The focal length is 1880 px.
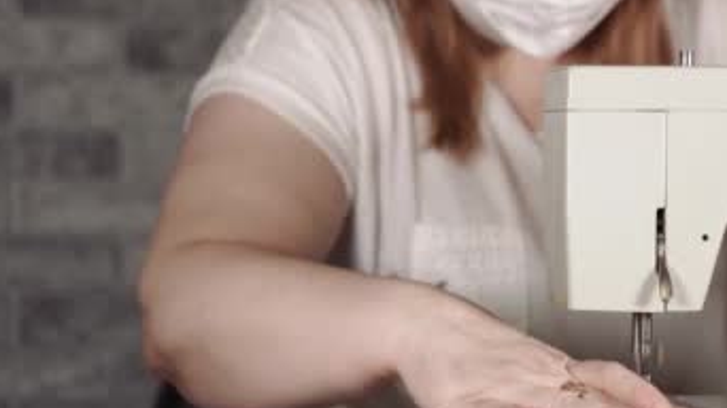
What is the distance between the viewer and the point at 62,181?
3612 mm

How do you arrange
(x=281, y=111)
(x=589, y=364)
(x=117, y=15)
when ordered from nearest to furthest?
1. (x=589, y=364)
2. (x=281, y=111)
3. (x=117, y=15)

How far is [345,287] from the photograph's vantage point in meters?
1.60

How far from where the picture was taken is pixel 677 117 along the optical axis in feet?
4.73

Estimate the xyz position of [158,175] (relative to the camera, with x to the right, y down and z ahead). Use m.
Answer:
(-0.39, -0.05, 3.60)

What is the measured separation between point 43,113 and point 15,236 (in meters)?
0.24

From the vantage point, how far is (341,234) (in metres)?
2.22

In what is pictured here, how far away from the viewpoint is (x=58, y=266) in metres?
3.62

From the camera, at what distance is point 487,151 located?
2194 mm

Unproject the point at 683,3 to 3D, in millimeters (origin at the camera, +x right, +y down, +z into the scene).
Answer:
(387, -243, 2263)

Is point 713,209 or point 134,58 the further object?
point 134,58

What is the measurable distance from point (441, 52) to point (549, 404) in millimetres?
880

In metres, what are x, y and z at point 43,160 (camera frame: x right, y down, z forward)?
(-0.61, -0.08, 3.61)

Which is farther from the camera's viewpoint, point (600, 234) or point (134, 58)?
point (134, 58)

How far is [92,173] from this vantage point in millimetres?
3609

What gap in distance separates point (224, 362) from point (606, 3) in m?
0.62

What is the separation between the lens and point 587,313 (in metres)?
2.10

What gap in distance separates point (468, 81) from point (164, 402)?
1.67 feet

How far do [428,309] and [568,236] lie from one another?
127mm

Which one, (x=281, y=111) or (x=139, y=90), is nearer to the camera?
(x=281, y=111)

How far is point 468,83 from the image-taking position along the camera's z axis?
2184 millimetres

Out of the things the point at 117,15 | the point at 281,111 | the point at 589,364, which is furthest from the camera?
the point at 117,15

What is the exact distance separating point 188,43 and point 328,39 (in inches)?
58.4
